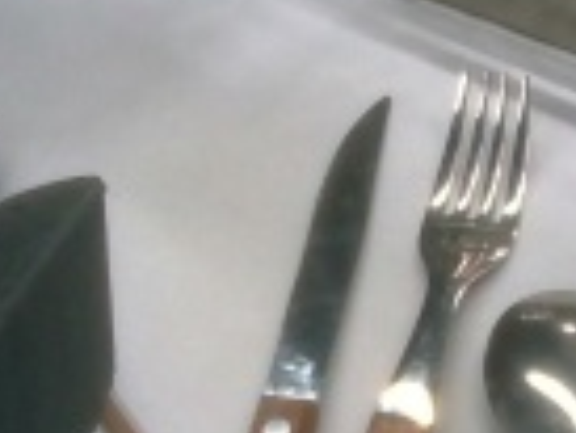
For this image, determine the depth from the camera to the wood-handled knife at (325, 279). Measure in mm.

232 millimetres.

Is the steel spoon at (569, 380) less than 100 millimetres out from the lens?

No.

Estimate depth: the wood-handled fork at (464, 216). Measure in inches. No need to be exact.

9 inches.

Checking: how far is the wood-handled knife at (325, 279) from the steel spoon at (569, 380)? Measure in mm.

65 millimetres.

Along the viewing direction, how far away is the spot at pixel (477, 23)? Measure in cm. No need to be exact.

29 centimetres.

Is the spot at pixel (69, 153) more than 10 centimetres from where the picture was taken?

Yes.

